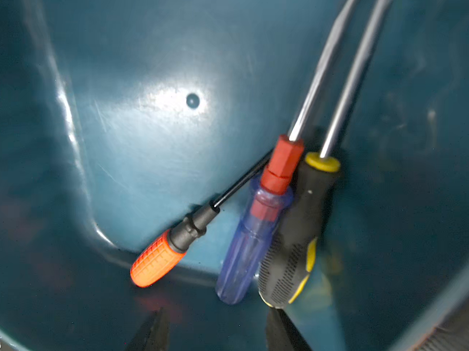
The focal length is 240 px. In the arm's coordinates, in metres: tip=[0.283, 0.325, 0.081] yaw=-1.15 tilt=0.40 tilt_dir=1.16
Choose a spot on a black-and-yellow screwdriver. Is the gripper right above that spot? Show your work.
Black-and-yellow screwdriver: pixel (290, 258)
Going straight down, the gripper lands at: (240, 270)
Gap right in the picture ≈ 0.025 m
Gap up in the picture ≈ 0.012 m
Picture right, in the arm's axes = (cos(yaw), sin(yaw)) = (cos(-1.15), sin(-1.15)) = (0.408, -0.913)
Picture up, in the arm's axes = (-sin(yaw), cos(yaw)) = (0.913, 0.408)
Move = gap right * picture right + gap up * picture up = 0.025 * (0.408, -0.913) + 0.012 * (0.913, 0.408) = (0.021, -0.018) m
Target = tip + move = (0.283, 0.325) + (0.021, -0.018) = (0.304, 0.307) m
Length of the move = sqrt(0.021^2 + (-0.018)^2) = 0.028 m
Lined up (within 0.02 m)? 0.028 >= 0.02, so no
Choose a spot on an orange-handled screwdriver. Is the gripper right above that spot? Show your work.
Orange-handled screwdriver: pixel (164, 253)
Going straight down, the gripper lands at: (240, 270)
Gap right in the picture ≈ -0.042 m
Gap up in the picture ≈ 0.007 m
Picture right, in the arm's axes = (cos(yaw), sin(yaw)) = (cos(-1.15), sin(-1.15)) = (0.408, -0.913)
Picture up, in the arm's axes = (-sin(yaw), cos(yaw)) = (0.913, 0.408)
Move = gap right * picture right + gap up * picture up = -0.042 * (0.408, -0.913) + 0.007 * (0.913, 0.408) = (-0.011, 0.041) m
Target = tip + move = (0.283, 0.325) + (-0.011, 0.041) = (0.272, 0.366) m
Length of the move = sqrt((-0.011)^2 + 0.041^2) = 0.042 m
Lined up (within 0.02 m)? 0.042 >= 0.02, so no
